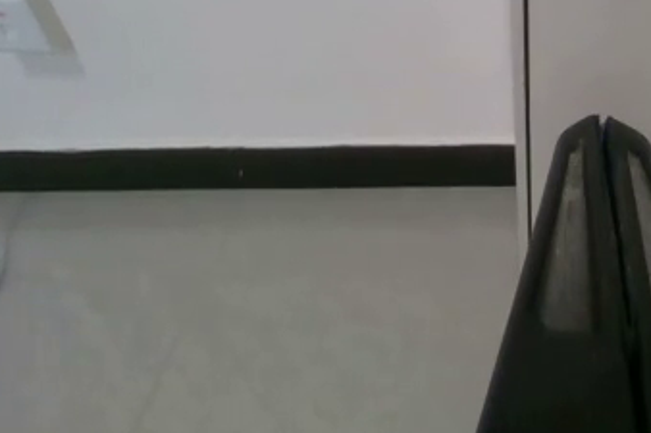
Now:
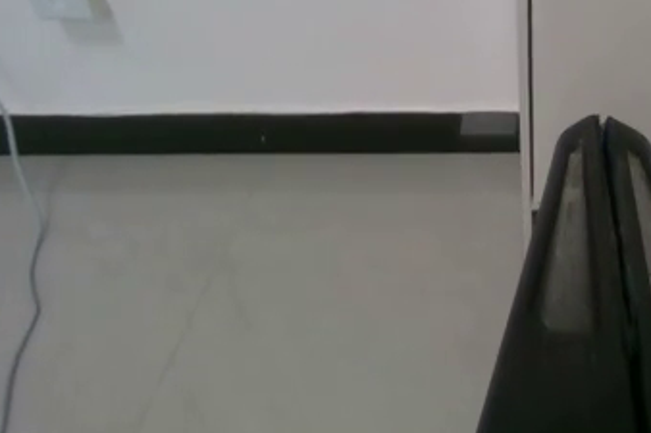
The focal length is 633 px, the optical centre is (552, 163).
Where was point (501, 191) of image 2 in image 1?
[496, 228]
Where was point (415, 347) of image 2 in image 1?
[401, 413]
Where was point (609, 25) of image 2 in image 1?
[616, 74]
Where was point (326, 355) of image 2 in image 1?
[304, 422]
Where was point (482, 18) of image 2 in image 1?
[474, 47]
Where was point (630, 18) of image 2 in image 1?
[640, 65]
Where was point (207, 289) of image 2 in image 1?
[175, 346]
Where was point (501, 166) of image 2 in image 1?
[497, 201]
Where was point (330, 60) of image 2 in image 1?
[310, 92]
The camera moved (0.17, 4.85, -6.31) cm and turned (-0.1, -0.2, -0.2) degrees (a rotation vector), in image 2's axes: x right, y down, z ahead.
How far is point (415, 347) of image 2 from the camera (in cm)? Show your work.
In image 1: (401, 413)
Lens distortion: small
With the camera's turn undone = (401, 413) rotated by (0.1, 0.2, 0.2) degrees = (403, 411)
Parallax in y = 411 - 347 = 64 px
Pixels from centre = 411 - 163 = 248 px
Depth = (focal length * move down - pixels from centre * move ahead) / parallax = (633 * 4.85 - 248 * (-6.31)) / 64 = (3070.05 - (-1564.88)) / 64 = 4634.93 / 64 = 72.4 cm
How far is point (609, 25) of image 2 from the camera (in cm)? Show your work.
In image 1: (616, 74)
Lens distortion: small
With the camera's turn undone = (616, 74) rotated by (0.1, 0.2, 0.2) degrees = (619, 73)
Parallax in y = 73 - 25 = 48 px
Pixels from centre = 73 - 163 = -90 px
Depth = (focal length * move down - pixels from centre * move ahead) / parallax = (633 * 4.85 - (-90) * (-6.31)) / 48 = (3070.05 - 567.9) / 48 = 2502.15 / 48 = 52.1 cm
